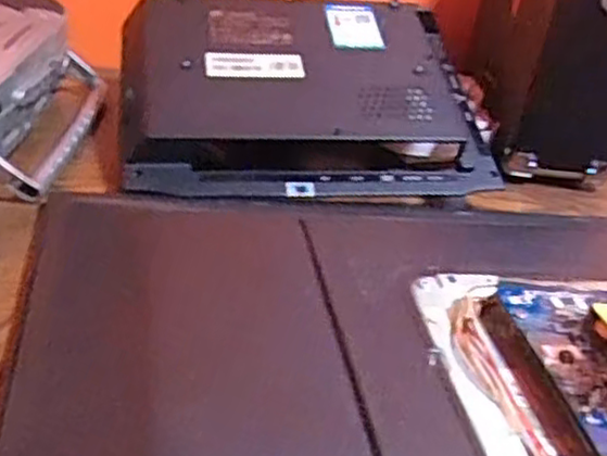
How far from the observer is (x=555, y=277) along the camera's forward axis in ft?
1.64

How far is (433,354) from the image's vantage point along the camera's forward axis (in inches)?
16.51

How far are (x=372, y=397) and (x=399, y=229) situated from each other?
0.584 feet

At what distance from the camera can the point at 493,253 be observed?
1.704 ft

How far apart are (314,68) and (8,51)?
23.8cm

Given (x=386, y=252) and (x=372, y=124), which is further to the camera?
(x=372, y=124)

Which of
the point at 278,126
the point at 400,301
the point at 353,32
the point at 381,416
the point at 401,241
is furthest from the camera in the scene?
the point at 353,32

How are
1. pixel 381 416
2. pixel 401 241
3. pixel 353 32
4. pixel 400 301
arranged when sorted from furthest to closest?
pixel 353 32, pixel 401 241, pixel 400 301, pixel 381 416

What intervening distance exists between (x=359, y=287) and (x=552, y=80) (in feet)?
1.56

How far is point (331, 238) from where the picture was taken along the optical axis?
502mm

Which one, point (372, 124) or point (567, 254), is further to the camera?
point (372, 124)

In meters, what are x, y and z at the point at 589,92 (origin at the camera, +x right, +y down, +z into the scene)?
(0.309, -0.146, 0.848)

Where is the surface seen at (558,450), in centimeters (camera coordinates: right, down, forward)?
(12.0, 10.4, 37.2)

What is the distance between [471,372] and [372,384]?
55 mm

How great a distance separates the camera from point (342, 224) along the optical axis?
1.747ft

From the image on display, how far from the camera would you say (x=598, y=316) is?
430 millimetres

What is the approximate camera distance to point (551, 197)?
2.281 feet

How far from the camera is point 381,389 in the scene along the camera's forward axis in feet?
1.29

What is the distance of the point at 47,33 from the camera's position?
25.00 inches

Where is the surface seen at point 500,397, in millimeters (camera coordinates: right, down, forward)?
(98, 85, 394)

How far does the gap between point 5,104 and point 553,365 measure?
1.328 feet

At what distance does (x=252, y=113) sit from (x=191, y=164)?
0.234ft
